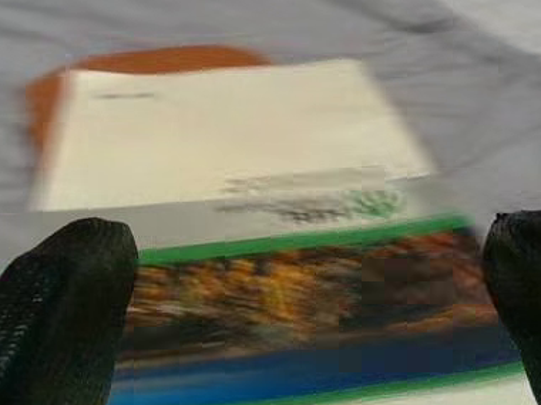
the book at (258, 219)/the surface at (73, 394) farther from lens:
The book at (258, 219).
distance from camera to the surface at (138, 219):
27.6 cm.
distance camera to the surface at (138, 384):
20.1 cm.
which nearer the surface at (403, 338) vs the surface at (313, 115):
The surface at (403, 338).
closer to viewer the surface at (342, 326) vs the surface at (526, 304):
The surface at (526, 304).
